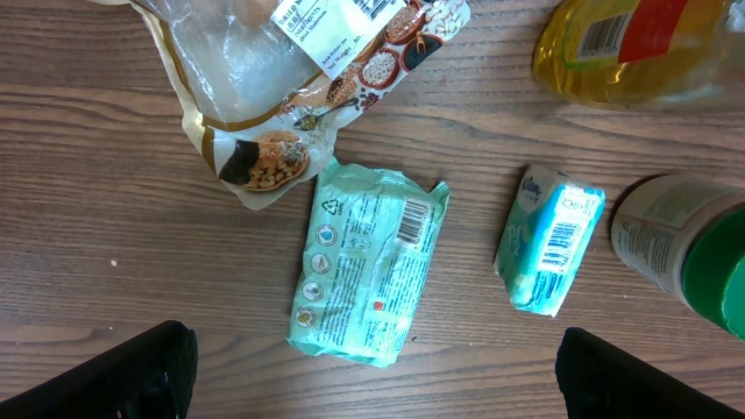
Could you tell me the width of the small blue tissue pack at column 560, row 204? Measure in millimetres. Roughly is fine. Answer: 45
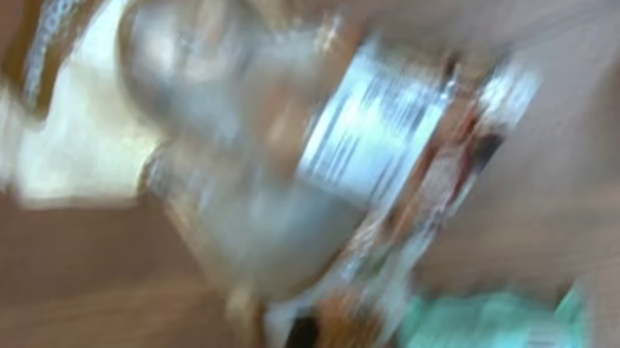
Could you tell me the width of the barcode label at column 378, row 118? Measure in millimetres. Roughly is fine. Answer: 39
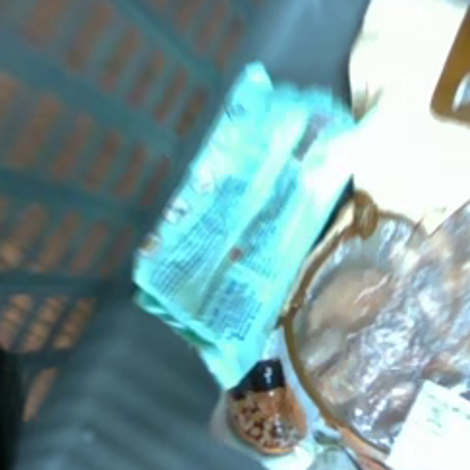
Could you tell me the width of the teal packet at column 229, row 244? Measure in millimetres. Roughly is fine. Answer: 60
